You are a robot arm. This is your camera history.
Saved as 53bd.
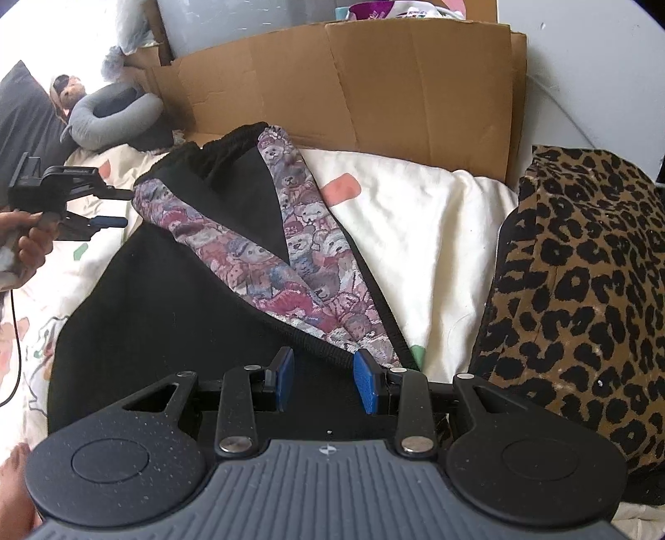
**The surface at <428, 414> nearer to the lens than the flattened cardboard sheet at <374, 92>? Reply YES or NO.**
YES

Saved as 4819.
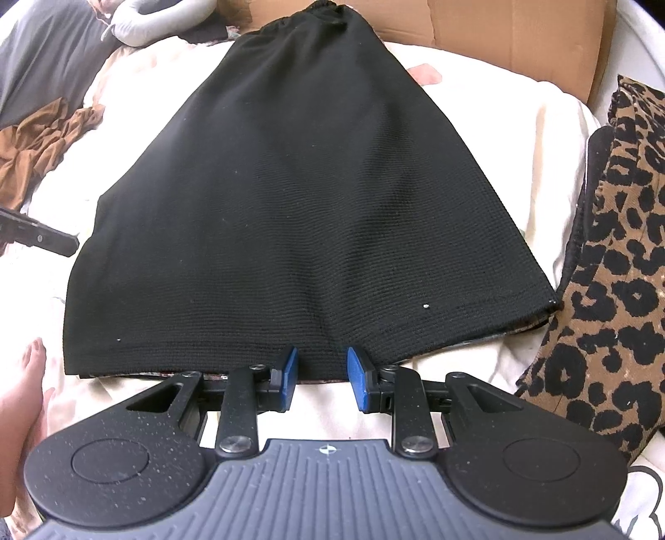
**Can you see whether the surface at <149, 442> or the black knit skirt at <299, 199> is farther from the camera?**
The black knit skirt at <299, 199>

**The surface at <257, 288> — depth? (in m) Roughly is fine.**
0.18m

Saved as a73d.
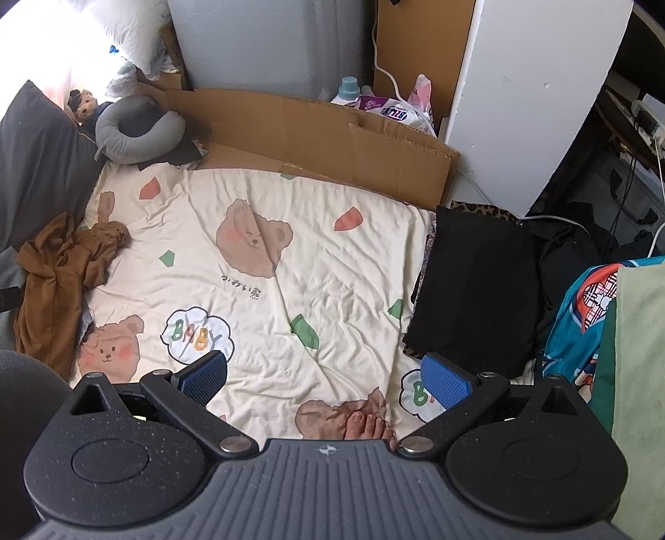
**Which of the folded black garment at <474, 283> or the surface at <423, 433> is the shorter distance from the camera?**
The surface at <423, 433>

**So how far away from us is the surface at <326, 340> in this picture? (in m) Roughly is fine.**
0.60m

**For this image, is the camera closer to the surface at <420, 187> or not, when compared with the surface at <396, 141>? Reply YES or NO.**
NO

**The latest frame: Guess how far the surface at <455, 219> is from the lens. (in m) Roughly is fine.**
0.59m

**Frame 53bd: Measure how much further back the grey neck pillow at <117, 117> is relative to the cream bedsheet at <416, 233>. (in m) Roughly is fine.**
0.25m

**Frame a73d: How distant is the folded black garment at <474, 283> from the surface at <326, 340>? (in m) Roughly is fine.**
0.30m

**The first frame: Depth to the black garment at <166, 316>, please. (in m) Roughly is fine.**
0.27m

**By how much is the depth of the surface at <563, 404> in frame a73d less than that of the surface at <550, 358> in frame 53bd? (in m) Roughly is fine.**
0.08m

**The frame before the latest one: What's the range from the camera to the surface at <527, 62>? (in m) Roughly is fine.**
0.25m

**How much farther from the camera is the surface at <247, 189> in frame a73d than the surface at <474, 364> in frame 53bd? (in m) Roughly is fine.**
0.59m

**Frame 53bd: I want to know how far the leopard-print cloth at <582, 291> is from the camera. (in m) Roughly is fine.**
0.15m

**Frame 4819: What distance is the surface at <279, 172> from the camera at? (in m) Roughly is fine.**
0.22m

